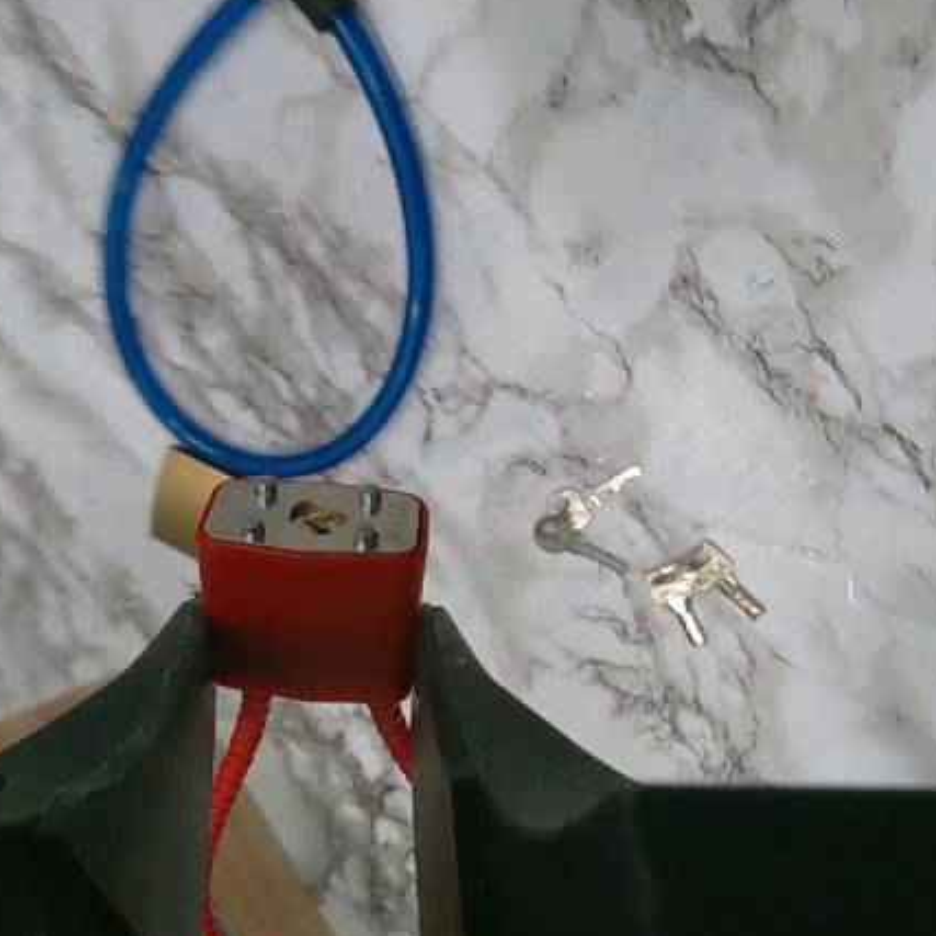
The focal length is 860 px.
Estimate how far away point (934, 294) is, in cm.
30.5
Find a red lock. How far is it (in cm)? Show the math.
Location: (312, 566)
Opposite edges: (201, 578), (419, 602)
Size in the image = √((419 − 201)² + (602 − 578)²) = 219 px
True size ≈ 3.2 cm
Distance from the camera = focal length × true size ÷ size in the image = 860 × 3.2 ÷ 219 = 12.6 cm
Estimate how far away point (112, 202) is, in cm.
42.2
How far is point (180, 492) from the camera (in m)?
0.457
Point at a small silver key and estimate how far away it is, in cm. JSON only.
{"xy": [706, 571], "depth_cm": 37.3}
